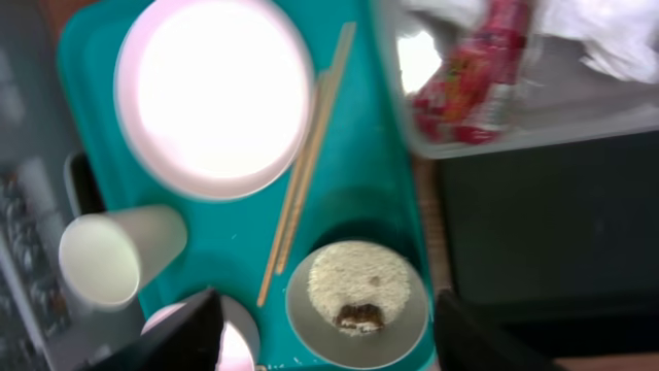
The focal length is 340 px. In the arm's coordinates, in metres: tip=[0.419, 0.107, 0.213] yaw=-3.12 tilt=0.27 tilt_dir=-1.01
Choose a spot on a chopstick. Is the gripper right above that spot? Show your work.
Chopstick: pixel (331, 77)
Where the gripper would land: (362, 175)
Offset right in the image ≈ -0.029 m
Offset up in the image ≈ 0.087 m
Image right, in the arm's axes = (cos(yaw), sin(yaw)) = (cos(-3.12), sin(-3.12)) = (-1.000, -0.022)
Image up, in the arm's axes = (-sin(yaw), cos(yaw)) = (0.022, -1.000)
Move = offset right × image right + offset up × image up = -0.029 × (-1.000, -0.022) + 0.087 × (0.022, -1.000) = (0.031, -0.086) m
Goal = tip + move = (0.419, 0.107) + (0.031, -0.086) = (0.450, 0.021) m
Distance to move = √(0.031² + (-0.086)²) = 0.091 m
Lined up (within 0.02 m)? 0.091 ≥ 0.02, so no
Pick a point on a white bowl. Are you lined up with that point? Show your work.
White bowl: pixel (213, 72)
Where the gripper would land: (362, 175)
Offset right in the image ≈ -0.139 m
Offset up in the image ≈ 0.093 m
Image right, in the arm's axes = (cos(yaw), sin(yaw)) = (cos(-3.12), sin(-3.12)) = (-1.000, -0.022)
Image up, in the arm's axes = (-sin(yaw), cos(yaw)) = (0.022, -1.000)
Move = offset right × image right + offset up × image up = -0.139 × (-1.000, -0.022) + 0.093 × (0.022, -1.000) = (0.141, -0.090) m
Goal = tip + move = (0.419, 0.107) + (0.141, -0.090) = (0.560, 0.017) m
Distance to move = √(0.141² + (-0.090)²) = 0.167 m
Lined up (within 0.02 m)? 0.167 ≥ 0.02, so no
